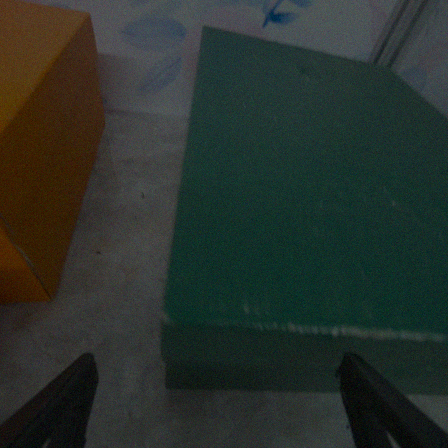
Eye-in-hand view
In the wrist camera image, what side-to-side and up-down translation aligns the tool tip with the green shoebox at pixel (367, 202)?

right 79 millimetres, up 35 millimetres

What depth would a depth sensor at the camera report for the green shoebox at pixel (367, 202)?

142 millimetres

